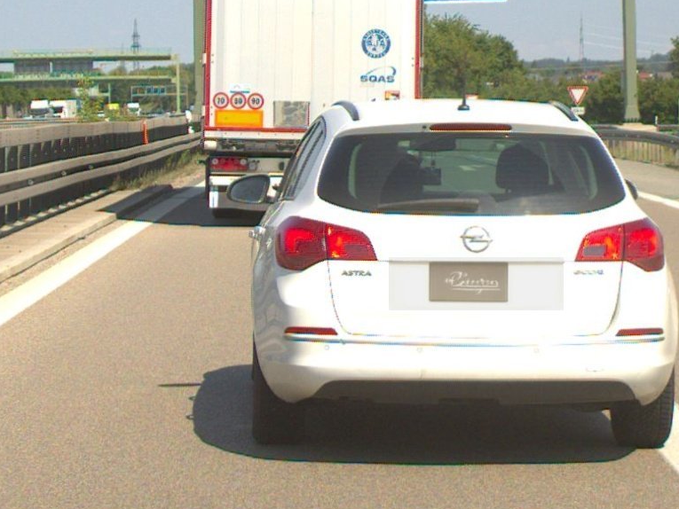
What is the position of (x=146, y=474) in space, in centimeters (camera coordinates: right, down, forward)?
(-77, 87, 1210)

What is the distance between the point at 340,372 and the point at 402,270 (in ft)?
1.47

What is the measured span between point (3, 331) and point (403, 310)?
26.5 feet

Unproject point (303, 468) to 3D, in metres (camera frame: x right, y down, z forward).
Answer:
(-0.14, 0.83, 11.94)

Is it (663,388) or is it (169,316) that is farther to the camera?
(169,316)

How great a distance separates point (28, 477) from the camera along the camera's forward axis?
472 inches

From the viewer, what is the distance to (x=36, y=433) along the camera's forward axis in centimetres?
1350

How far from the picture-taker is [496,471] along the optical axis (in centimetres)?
1197

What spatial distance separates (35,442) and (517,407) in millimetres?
2618

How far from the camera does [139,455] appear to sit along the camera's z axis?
499 inches

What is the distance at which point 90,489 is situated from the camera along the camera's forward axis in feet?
38.5

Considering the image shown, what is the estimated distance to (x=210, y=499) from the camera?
447 inches

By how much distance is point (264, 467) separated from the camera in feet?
40.4

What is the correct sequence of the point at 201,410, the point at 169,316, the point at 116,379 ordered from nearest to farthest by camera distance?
the point at 201,410
the point at 116,379
the point at 169,316

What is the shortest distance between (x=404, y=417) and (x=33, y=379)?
490 cm

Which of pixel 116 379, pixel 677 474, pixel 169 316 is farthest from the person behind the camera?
pixel 169 316

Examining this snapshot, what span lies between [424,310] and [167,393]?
4.19 metres

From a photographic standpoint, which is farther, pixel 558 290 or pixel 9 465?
pixel 9 465

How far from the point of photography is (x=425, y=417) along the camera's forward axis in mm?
11418

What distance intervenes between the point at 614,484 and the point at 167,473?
1.77 metres

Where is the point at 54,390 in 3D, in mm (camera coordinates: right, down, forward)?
(-1441, 685, 15400)

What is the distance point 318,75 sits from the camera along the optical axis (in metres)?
34.3

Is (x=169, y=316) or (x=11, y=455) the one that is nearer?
(x=11, y=455)
